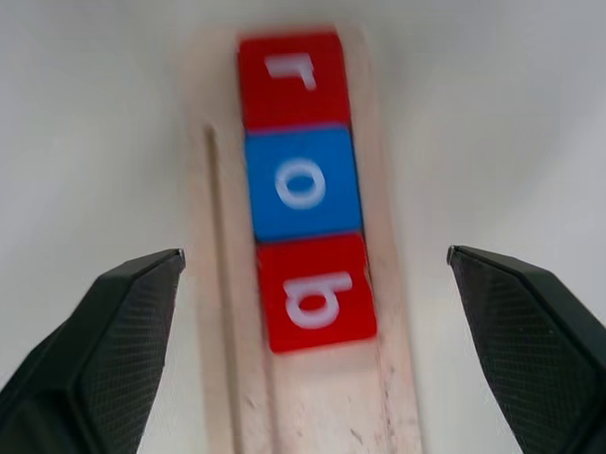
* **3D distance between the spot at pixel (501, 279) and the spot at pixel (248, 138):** 3.3 in
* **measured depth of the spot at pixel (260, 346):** 4.8 in
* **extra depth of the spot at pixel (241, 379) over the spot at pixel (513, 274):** 1.8 in
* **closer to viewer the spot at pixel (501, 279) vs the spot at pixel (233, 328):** the spot at pixel (501, 279)
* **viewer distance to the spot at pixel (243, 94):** 5.0 in
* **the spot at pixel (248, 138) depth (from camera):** 4.9 in
